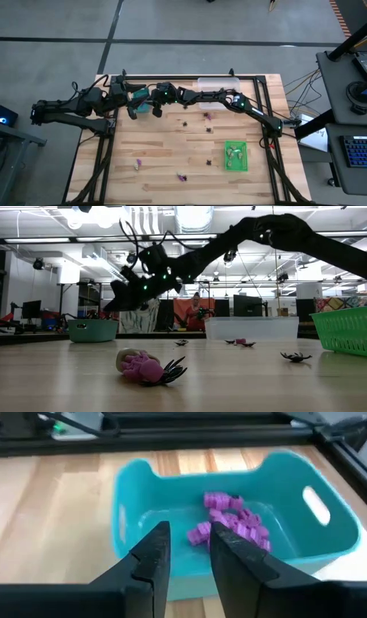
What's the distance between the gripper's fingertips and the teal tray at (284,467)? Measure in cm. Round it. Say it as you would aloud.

Fourteen centimetres

